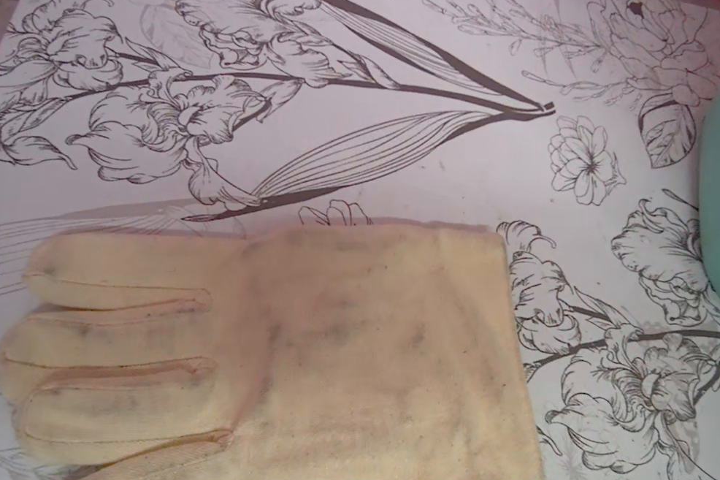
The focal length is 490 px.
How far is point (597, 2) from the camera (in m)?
0.390
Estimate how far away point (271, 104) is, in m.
0.297
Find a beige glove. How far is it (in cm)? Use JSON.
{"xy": [283, 374], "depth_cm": 23.6}
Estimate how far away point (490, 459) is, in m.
0.245
